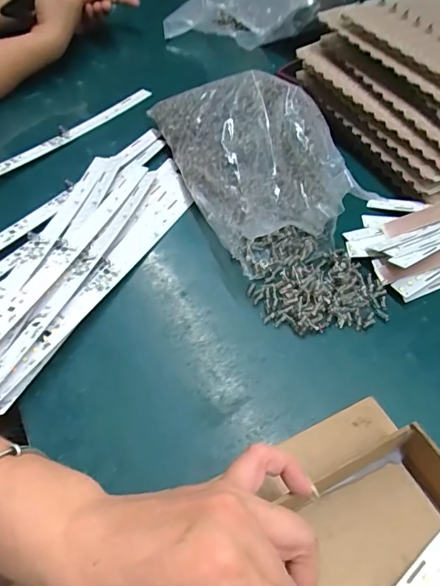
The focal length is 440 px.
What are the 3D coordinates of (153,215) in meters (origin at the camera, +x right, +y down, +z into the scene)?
(-0.065, -0.077, 0.433)

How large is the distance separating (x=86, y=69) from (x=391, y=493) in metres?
0.640

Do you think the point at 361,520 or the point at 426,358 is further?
the point at 426,358

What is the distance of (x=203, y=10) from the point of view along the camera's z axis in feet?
2.183

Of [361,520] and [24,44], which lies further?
[24,44]

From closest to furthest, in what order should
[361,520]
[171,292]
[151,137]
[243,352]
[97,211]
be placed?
1. [361,520]
2. [243,352]
3. [171,292]
4. [97,211]
5. [151,137]

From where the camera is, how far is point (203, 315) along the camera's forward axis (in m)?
0.364

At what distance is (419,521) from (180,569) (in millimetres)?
163

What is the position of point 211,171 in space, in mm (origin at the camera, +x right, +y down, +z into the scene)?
(-8, -118, 427)

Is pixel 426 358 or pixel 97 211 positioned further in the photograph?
pixel 97 211

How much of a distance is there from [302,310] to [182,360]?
0.104 m

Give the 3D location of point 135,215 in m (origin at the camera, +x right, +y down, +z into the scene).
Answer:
(-0.081, -0.075, 0.426)

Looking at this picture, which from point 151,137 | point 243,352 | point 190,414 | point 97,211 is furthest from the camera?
point 151,137

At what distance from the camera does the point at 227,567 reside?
173 millimetres

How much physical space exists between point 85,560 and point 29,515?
0.122 feet

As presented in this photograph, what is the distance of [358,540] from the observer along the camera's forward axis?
257mm

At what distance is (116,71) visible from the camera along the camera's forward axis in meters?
0.654

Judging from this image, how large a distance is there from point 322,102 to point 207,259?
0.255 metres

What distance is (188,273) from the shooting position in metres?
0.392

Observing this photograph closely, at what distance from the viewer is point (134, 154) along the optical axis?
1.634 feet

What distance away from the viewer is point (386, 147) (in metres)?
0.446

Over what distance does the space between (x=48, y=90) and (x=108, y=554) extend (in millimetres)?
576

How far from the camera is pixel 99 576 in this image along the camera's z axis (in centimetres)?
18.5
